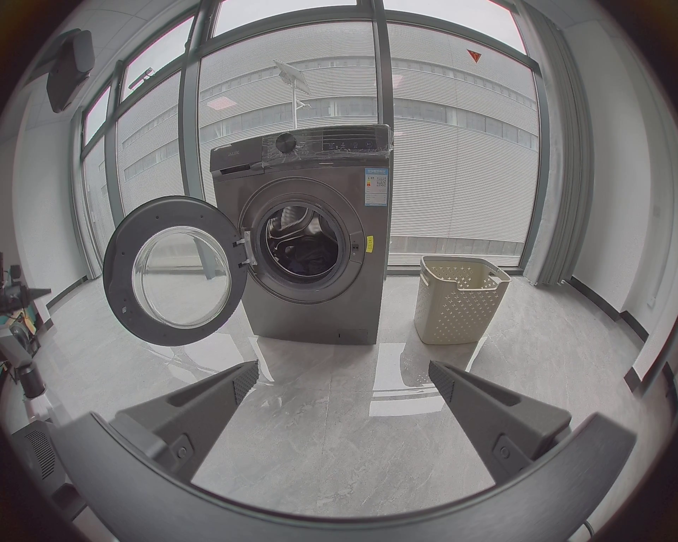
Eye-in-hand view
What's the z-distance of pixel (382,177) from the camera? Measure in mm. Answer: It's about 487 millimetres away.
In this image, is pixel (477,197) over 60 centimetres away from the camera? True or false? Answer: true
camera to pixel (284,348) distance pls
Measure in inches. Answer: Roughly 31.1 inches from the viewpoint.
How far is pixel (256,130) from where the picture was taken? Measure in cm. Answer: I'd say 104.2 centimetres.
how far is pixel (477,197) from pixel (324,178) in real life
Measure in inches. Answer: Straight line: 50.5 inches.
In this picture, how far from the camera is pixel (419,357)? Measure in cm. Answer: It's about 70.9 centimetres away.
